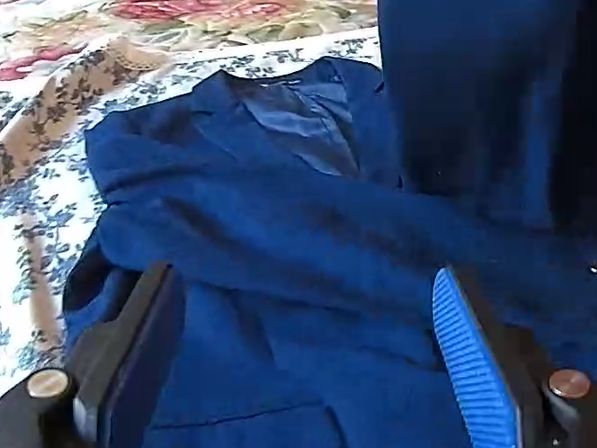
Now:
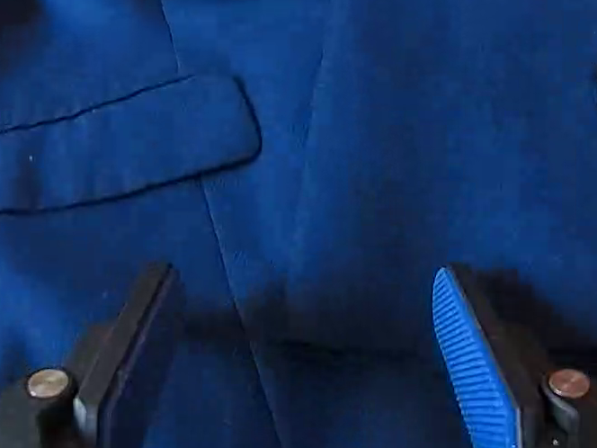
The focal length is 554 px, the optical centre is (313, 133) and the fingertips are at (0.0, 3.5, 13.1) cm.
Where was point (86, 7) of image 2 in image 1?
[209, 330]
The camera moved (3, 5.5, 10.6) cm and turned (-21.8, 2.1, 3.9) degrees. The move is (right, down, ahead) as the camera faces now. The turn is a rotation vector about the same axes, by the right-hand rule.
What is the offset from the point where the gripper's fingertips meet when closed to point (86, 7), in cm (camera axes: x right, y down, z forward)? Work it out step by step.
Match in image 1: (209, 330)
Lens distortion: too large to triangulate
Depth by eye ≈ 22.5 cm
Right of the camera ≈ -10.0 cm
Down from the camera ≈ -5.5 cm
Offset = (right, down, depth) - fingertips = (-10.0, -5.5, 22.5) - (0.0, 3.5, 13.1) = (-10.0, -9.0, 9.4) cm
Between the fingers? no
